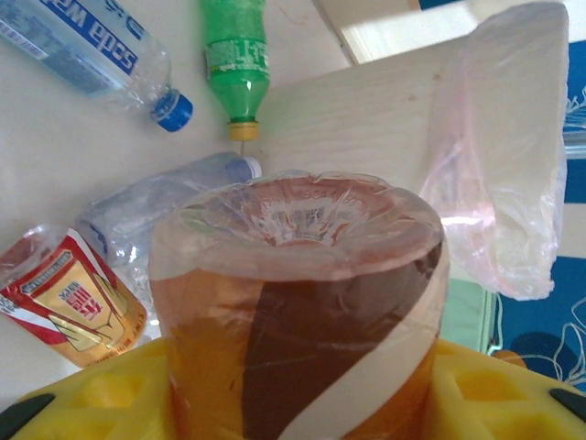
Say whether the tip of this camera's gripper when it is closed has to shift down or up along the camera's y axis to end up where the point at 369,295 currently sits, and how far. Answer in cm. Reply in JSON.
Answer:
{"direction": "up", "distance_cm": 2.2}

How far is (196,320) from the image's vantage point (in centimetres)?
6.3

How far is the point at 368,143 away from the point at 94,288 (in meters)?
0.239

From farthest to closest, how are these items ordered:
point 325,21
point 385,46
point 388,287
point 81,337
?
point 385,46
point 325,21
point 81,337
point 388,287

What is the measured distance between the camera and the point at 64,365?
266 mm

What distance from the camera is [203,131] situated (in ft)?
1.204

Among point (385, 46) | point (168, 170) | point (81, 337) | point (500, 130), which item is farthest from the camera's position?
point (385, 46)

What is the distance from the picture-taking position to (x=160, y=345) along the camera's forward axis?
87 millimetres

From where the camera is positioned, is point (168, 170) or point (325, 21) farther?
point (325, 21)

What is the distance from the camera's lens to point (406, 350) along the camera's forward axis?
0.211 ft

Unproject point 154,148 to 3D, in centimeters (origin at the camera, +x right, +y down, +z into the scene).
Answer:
(-12.5, -6.4, 32.1)

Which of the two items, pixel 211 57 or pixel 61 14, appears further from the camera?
pixel 211 57

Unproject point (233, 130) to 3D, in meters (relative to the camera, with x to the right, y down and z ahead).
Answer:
(-0.061, -0.090, 0.364)

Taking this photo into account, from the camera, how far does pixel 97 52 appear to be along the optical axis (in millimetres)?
223

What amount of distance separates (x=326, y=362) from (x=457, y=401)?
2.9cm

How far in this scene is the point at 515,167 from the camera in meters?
0.247

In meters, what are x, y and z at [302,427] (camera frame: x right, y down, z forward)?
(0.002, 0.036, 0.063)

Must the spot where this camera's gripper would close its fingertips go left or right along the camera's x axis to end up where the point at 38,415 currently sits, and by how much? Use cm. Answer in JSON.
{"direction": "left", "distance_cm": 4.3}

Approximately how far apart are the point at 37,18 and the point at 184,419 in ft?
0.765

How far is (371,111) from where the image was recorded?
320 mm

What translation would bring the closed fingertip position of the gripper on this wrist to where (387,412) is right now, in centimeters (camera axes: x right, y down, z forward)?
(1.6, 0.1, -2.8)

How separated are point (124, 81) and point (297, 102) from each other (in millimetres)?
189

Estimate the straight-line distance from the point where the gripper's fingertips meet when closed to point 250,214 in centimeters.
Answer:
3.9

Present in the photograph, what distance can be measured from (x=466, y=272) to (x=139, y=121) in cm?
31.4

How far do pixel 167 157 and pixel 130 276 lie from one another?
0.118 meters

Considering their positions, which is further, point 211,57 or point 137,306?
point 211,57

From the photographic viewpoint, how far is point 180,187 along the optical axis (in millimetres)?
294
